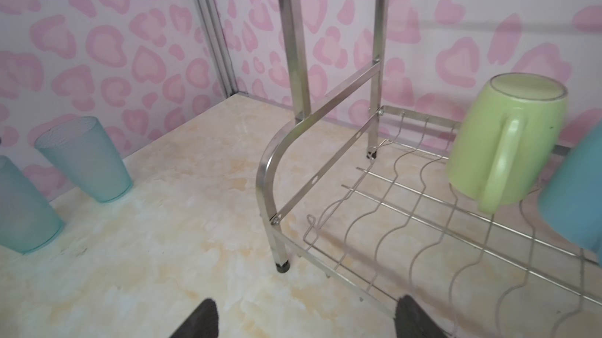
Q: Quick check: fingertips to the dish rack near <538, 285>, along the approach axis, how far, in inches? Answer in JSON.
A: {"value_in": 4.3}
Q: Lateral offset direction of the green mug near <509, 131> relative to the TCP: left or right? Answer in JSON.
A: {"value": "right"}
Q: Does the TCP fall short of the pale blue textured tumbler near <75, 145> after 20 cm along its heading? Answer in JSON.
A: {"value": true}
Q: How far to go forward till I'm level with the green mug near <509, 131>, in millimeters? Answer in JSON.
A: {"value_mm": 138}
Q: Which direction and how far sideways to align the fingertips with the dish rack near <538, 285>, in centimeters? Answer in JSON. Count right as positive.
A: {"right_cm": 23.9}
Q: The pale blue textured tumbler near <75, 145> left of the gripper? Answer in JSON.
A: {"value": true}
